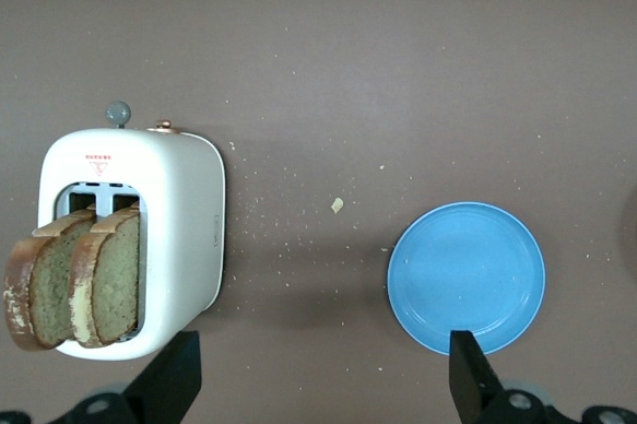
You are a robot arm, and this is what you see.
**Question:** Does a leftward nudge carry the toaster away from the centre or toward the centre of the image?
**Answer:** Away from the centre

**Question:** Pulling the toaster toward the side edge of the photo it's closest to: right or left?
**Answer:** Left

